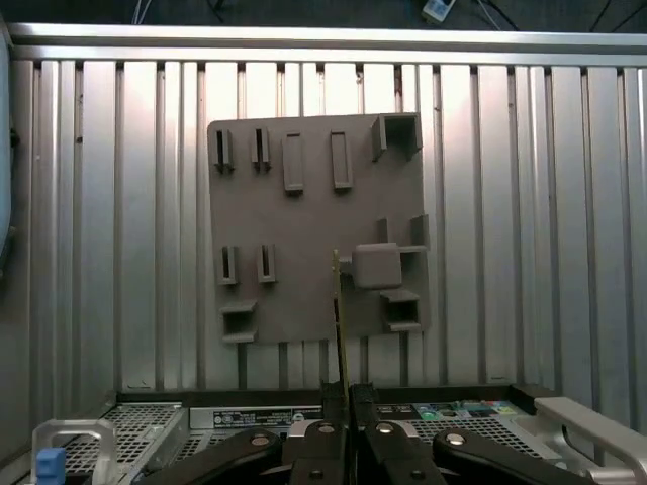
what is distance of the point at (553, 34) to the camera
Around 414 mm.

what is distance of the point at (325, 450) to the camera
Around 101 mm.

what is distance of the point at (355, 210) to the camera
Around 391 mm.

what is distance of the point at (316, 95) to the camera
Around 402 mm.

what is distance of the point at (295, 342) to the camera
Around 390 mm.

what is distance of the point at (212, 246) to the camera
Around 384 mm.

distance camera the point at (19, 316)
Around 378 mm.

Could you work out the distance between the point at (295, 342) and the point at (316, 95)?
Around 246 mm.

